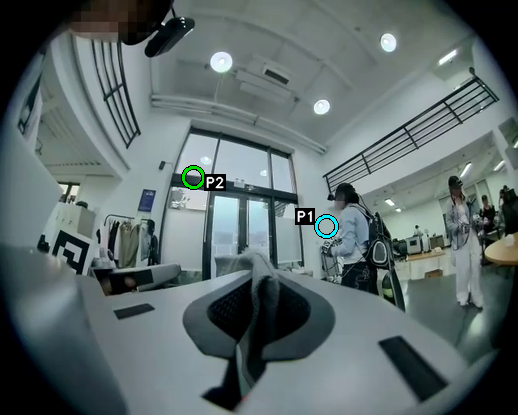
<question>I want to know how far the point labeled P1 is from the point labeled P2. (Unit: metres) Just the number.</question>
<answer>4.16</answer>
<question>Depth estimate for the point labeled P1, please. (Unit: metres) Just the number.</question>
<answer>3.77</answer>
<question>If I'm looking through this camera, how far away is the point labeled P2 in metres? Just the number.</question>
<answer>2.68</answer>
